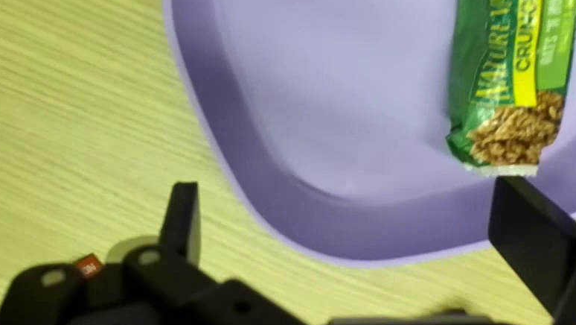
Q1. Which is farther away in this picture, the spot at pixel x=295, y=27 or the spot at pixel x=4, y=283?
A1. I'd go with the spot at pixel x=4, y=283.

Q2. Find the depth of the spot at pixel x=557, y=168. Roughly is fine.
A2. About 25 centimetres from the camera.

Q3. what depth is the spot at pixel x=99, y=240 at
Roughly is fine.
A3. The camera is 28 centimetres from the spot at pixel x=99, y=240.

